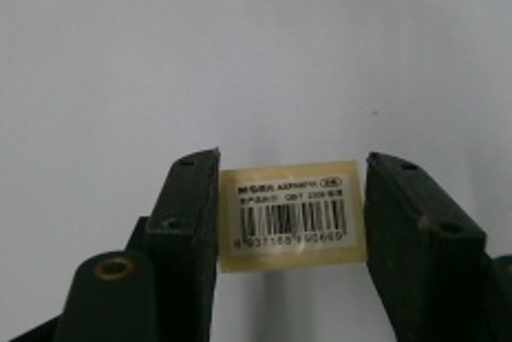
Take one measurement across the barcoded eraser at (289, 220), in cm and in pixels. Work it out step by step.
Actual span ~ 1.9 cm
Edge pixels: (285, 165), (293, 264)
Apparent span = sqrt((293 - 285)**2 + (264 - 165)**2) = 99 px
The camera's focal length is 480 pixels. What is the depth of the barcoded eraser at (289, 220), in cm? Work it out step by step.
Depth = focal length * actual span / apparent span = 480 * 1.9 / 99 = 9.2 cm
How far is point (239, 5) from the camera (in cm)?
17.3
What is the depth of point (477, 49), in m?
0.163
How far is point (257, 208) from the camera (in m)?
0.094
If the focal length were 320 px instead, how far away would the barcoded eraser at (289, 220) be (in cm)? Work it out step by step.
Depth = focal length * actual span / apparent span = 320 * 1.9 / 99 = 6.1 cm
